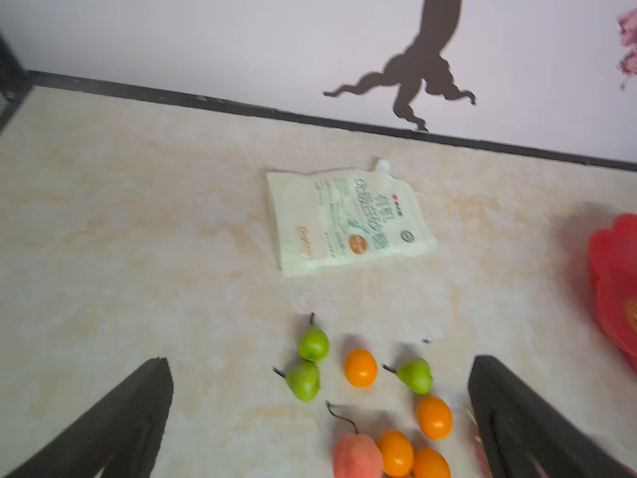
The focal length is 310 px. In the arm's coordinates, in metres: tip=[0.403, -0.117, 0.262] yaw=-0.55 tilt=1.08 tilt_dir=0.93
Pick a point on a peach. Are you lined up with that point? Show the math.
Peach: pixel (357, 461)
Where the gripper would land if lowered vertically: (271, 415)
Error right in the image ≈ 0.071 m
Error up in the image ≈ -0.032 m
Image right, in the arm's axes = (cos(yaw), sin(yaw)) = (cos(-0.55), sin(-0.55)) = (0.853, -0.523)
Image up, in the arm's axes = (-sin(yaw), cos(yaw)) = (0.523, 0.853)
Move = error right × image right + error up × image up = 0.071 × (0.853, -0.523) + (-0.032) × (0.523, 0.853) = (0.044, -0.064) m
New position = tip + move = (0.403, -0.117) + (0.044, -0.064) = (0.447, -0.181) m
Length of the move = √(0.044² + (-0.064)²) = 0.078 m
Lined up (within 0.02 m)? 0.078 ≥ 0.02, so no
